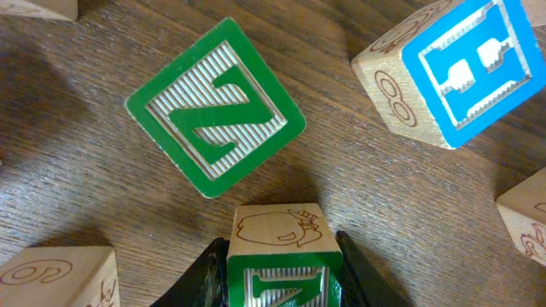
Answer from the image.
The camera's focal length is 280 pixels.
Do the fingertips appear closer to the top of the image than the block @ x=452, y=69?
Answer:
no
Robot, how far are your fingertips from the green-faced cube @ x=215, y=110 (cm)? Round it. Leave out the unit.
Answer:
6
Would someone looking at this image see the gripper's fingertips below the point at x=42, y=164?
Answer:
yes
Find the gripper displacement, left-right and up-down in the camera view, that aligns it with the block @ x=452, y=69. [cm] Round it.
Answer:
right by 4, then up by 6
